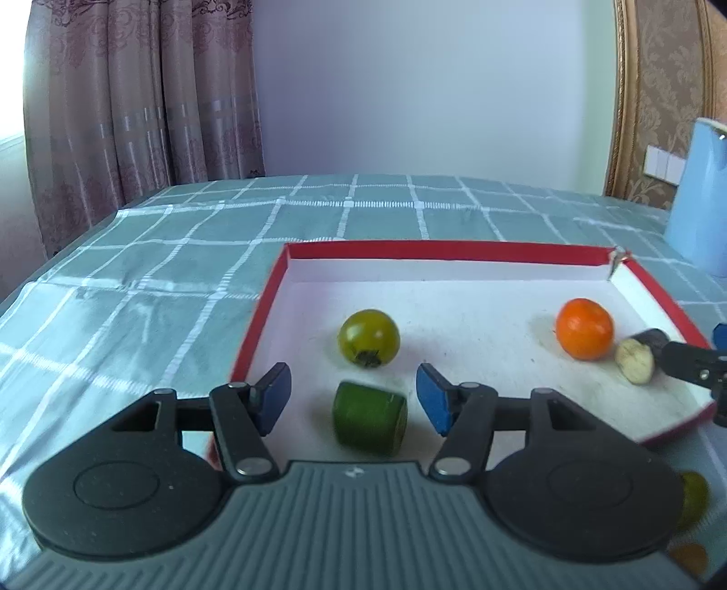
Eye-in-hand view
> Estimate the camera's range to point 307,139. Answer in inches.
Around 44.6in
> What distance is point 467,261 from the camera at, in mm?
Around 268mm
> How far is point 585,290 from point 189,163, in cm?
Around 98.7cm
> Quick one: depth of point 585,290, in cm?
Around 25.8cm
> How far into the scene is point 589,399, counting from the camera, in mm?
Around 164mm
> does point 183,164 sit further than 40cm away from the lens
Yes
